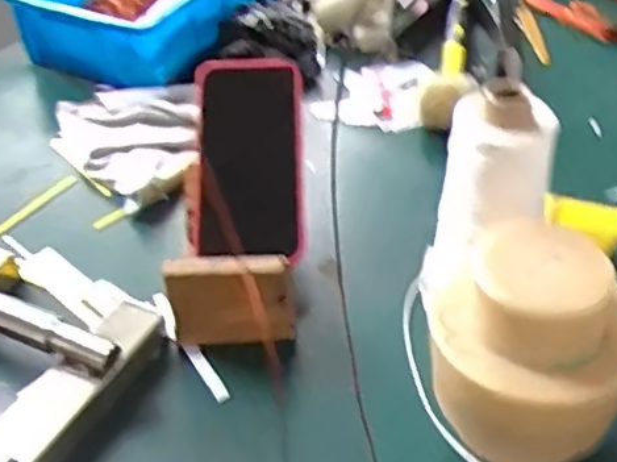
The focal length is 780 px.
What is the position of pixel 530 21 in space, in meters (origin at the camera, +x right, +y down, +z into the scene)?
(0.263, -0.247, 0.906)

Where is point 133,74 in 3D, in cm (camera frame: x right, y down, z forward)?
(-18.1, -16.2, 79.8)

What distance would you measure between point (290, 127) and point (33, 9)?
30.7cm

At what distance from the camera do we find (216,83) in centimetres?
59.1

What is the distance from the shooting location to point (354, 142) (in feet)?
2.437

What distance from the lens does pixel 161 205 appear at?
0.637 m

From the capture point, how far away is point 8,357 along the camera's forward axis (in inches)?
21.56

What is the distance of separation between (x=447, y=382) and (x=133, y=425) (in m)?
0.209

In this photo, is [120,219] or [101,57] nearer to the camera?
[120,219]

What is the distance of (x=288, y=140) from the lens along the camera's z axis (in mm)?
604

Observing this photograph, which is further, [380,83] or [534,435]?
[380,83]

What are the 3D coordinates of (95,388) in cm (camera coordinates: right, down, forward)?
(-13.0, 9.6, 48.2)

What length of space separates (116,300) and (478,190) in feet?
0.851

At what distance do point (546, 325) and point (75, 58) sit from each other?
56.4cm

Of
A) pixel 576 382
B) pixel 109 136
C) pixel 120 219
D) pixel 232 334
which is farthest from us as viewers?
pixel 109 136

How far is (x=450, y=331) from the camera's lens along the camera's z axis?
0.420 m

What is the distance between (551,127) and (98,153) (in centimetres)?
39.8

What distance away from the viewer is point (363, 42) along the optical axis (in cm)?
85.5

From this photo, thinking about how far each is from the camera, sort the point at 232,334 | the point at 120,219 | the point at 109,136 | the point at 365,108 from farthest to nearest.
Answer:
1. the point at 365,108
2. the point at 109,136
3. the point at 120,219
4. the point at 232,334

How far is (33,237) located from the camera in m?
0.645

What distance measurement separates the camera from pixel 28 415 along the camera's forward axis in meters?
0.460

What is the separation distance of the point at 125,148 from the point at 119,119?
5.9 centimetres
